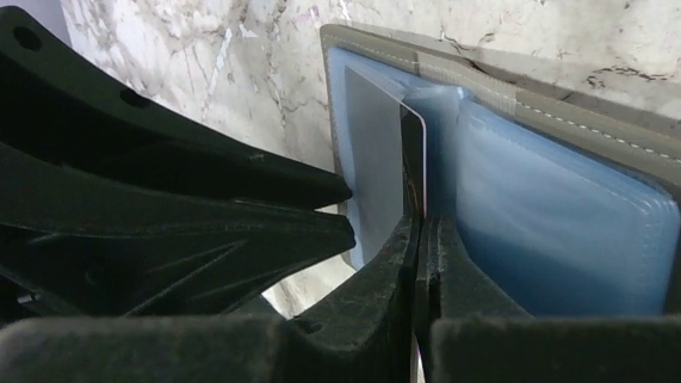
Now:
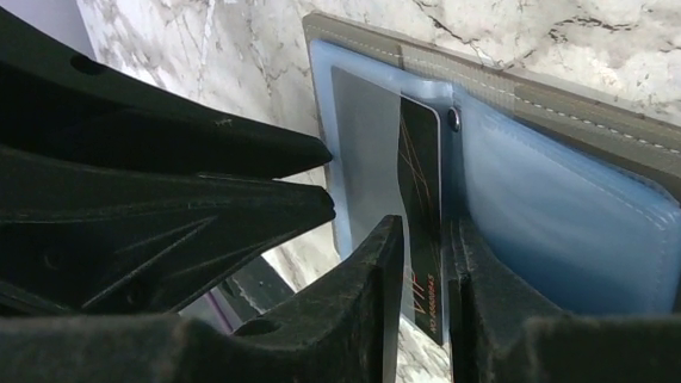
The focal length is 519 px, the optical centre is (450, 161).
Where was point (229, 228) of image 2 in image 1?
[255, 254]
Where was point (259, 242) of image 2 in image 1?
[282, 267]
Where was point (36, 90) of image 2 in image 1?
[78, 113]
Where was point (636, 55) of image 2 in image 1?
[670, 102]
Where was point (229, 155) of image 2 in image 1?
[254, 183]
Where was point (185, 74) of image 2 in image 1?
[188, 103]
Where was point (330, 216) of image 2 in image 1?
[351, 245]
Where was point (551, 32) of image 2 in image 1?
[589, 79]
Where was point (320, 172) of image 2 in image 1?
[334, 203]
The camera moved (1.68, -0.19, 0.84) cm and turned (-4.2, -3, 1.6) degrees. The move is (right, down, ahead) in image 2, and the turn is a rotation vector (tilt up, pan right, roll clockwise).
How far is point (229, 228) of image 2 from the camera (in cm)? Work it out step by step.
Match in image 1: (255, 254)
Lens distortion: small
With the camera's turn undone = (255, 254) rotated by (4.2, 3, -1.6) degrees = (289, 219)
Shift in x = 289 − 229 = 60 px
Pixels from centre = 289 − 450 = -161 px
Depth = (focal length × move right − pixels from centre × move ahead) / shift = (519 × 1.68 − (-161) × 0.84) / 60 = (871.92 − (-135.24)) / 60 = 1007.16 / 60 = 16.8 cm
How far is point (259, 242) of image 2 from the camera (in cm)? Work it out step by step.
Match in image 1: (282, 267)
Lens distortion: small
With the camera's turn undone = (282, 267) rotated by (4.2, 3, -1.6) degrees = (316, 231)
Shift in x = 316 − 259 = 57 px
Pixels from centre = 316 − 450 = -134 px
Depth = (focal length × move right − pixels from centre × move ahead) / shift = (519 × 1.68 − (-134) × 0.84) / 57 = (871.92 − (-112.56)) / 57 = 984.48 / 57 = 17.3 cm
